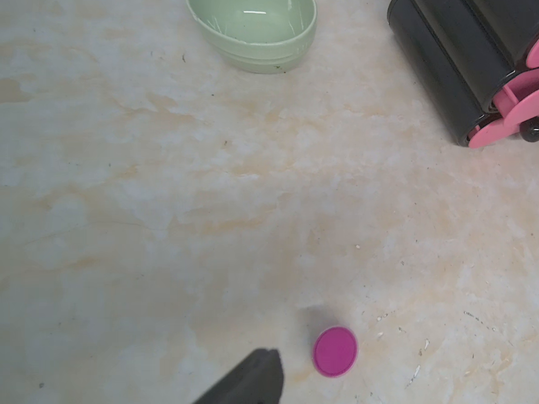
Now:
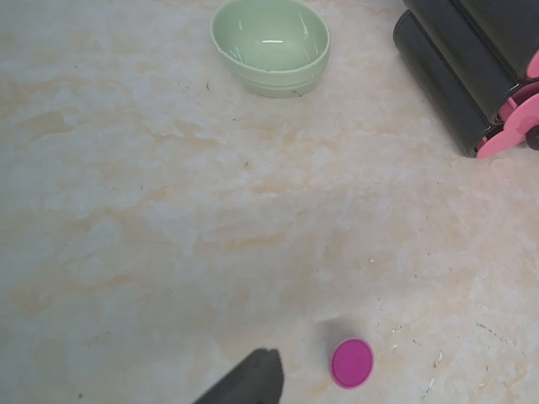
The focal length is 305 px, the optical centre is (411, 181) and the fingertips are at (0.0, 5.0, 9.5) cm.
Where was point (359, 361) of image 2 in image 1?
[343, 349]
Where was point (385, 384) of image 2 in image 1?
[369, 372]
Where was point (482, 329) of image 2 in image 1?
[469, 317]
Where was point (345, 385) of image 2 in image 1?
[327, 373]
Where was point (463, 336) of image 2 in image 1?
[450, 324]
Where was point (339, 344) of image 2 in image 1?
[322, 332]
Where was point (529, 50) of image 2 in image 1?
[527, 35]
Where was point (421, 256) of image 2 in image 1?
[408, 242]
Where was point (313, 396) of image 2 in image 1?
[294, 384]
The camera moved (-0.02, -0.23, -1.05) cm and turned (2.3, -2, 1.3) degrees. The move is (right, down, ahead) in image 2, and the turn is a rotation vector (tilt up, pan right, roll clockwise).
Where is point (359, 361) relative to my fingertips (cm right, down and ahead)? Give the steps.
Match in image 1: (343, 349)
Lens distortion: small
With the camera's turn undone = (343, 349) rotated by (-2.3, 2, -1.3) degrees = (357, 365)
Shift in y = 365 − 361 = 4 px, too small to triangulate
Estimated depth ≈ 22.8 cm
Right of the camera ≈ -3.9 cm
Down from the camera ≈ 12.6 cm
Offset = (right, down, depth) − fingertips = (-3.9, 12.6, 22.8) − (0.0, 5.0, 9.5) = (-3.9, 7.6, 13.3) cm
If I closed now, would that point be between the fingertips? no
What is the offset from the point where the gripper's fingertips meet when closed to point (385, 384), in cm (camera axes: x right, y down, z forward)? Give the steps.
Match in image 1: (369, 372)
Lens distortion: small
With the camera's turn undone = (369, 372) rotated by (-2.3, 2, -1.3) degrees = (383, 389)
Shift in y = 389 − 384 = 5 px, too small to triangulate
Estimated depth ≈ 25.1 cm
Right of the camera ≈ -2.1 cm
Down from the camera ≈ 15.6 cm
Offset = (right, down, depth) − fingertips = (-2.1, 15.6, 25.1) − (0.0, 5.0, 9.5) = (-2.1, 10.6, 15.6) cm
If I closed now, would that point be between the fingertips? no
